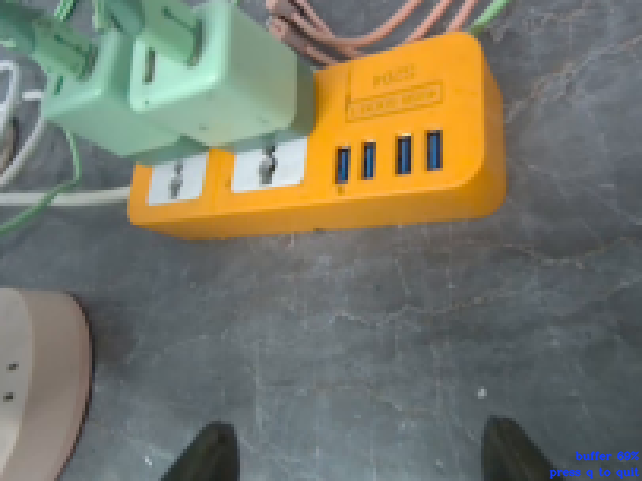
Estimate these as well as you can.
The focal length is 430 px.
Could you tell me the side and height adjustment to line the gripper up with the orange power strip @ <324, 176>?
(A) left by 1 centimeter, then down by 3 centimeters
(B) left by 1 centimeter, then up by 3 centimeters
B
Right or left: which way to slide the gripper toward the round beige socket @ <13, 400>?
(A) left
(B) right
A
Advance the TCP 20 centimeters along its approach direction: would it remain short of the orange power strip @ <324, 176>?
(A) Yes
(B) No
B
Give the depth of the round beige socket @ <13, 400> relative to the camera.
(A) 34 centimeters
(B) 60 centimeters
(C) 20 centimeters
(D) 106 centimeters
C
